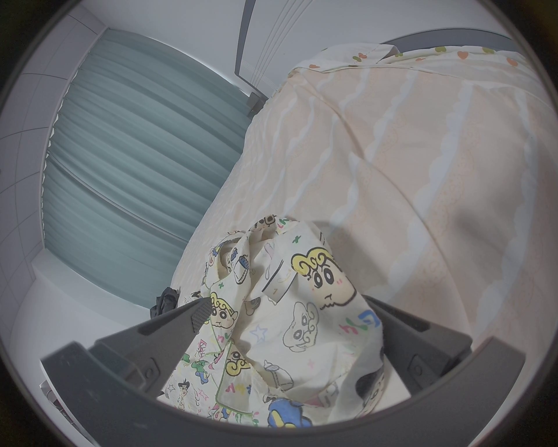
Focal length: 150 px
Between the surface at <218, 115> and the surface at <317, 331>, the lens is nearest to the surface at <317, 331>.
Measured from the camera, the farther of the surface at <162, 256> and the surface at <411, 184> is the surface at <162, 256>.
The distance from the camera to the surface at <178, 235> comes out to 61.4 in.
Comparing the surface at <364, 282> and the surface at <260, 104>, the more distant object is the surface at <260, 104>.
